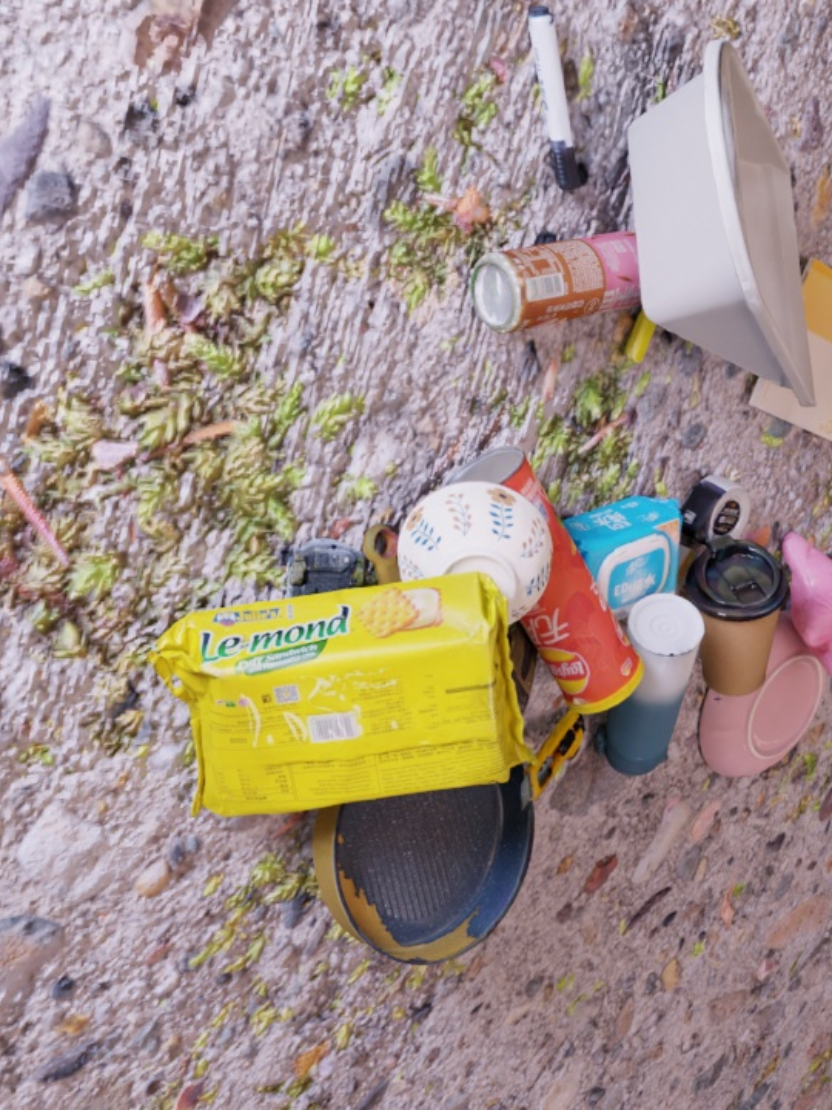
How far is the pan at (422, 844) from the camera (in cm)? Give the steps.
Opposite edges: (389, 524), (425, 964)
Actual size across the line of sight ≈ 34.2 cm
Size in pixels = √((425 − 389)² + (964 − 524)²) = 441 px
Focal length ≈ 1410 px
Distance from the camera = focal length × actual size / size in pixels = 1410 × 34.2 / 441 = 109.3 cm
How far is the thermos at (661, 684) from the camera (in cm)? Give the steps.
Opposite edges: (674, 593), (620, 772)
Actual size across the line of sight ≈ 16.6 cm
Size in pixels = √((674 − 620)² + (772 − 593)²) = 187 px
Distance from the camera = focal length × actual size / size in pixels = 1410 × 16.6 / 187 = 125.2 cm
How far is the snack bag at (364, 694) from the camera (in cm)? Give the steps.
Opposite edges: (154, 669), (507, 620)
Actual size across the line of sight ≈ 24.5 cm
Size in pixels = √((507 − 154)² + (669 − 620)²) = 356 px
Distance from the camera = focal length × actual size / size in pixels = 1410 × 24.5 / 356 = 97.0 cm
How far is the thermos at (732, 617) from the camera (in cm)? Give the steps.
Opposite edges: (735, 539), (735, 696)
Actual size across the line of sight ≈ 14.5 cm
Size in pixels = 696 − 539 = 157 px
Distance from the camera = focal length × actual size / size in pixels = 1410 × 14.5 / 157 = 130.2 cm
